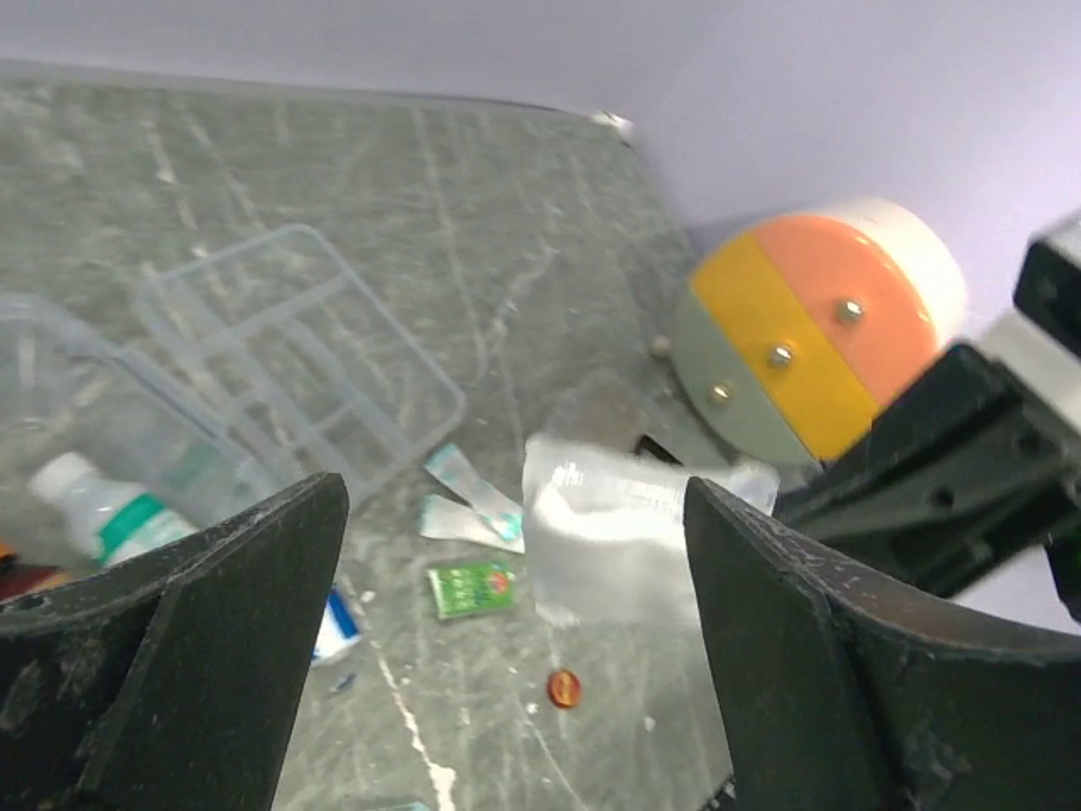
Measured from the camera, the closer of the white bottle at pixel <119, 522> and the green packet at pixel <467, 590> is the white bottle.
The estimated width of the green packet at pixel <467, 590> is 1.3 in.
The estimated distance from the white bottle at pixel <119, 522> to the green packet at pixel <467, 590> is 8.5 in.
